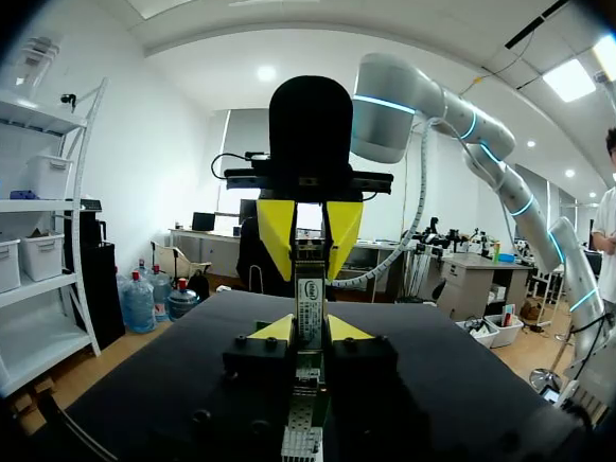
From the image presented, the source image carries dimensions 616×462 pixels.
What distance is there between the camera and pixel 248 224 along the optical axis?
1991mm

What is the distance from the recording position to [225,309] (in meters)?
0.51

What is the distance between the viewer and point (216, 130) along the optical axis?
10.038 ft

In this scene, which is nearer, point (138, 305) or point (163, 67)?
point (138, 305)

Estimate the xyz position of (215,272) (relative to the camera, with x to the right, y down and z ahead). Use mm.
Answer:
(-1408, 637, 3163)

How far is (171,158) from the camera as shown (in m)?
2.28

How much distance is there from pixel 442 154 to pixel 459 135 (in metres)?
3.04

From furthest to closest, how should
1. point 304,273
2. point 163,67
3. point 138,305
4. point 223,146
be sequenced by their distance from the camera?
point 223,146 → point 163,67 → point 138,305 → point 304,273

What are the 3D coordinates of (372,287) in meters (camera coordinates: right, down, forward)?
(0.852, 0.748, 2.794)

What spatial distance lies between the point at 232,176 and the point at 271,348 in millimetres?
137

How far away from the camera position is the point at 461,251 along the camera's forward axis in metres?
2.37

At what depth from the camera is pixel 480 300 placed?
59.56 inches

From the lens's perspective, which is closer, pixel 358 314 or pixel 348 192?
pixel 348 192

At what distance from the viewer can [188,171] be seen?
270.6 centimetres

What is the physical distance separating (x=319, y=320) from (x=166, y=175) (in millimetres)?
2852

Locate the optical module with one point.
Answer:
(309,295)

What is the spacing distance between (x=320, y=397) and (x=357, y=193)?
6.12 inches

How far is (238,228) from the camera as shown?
8.259 feet
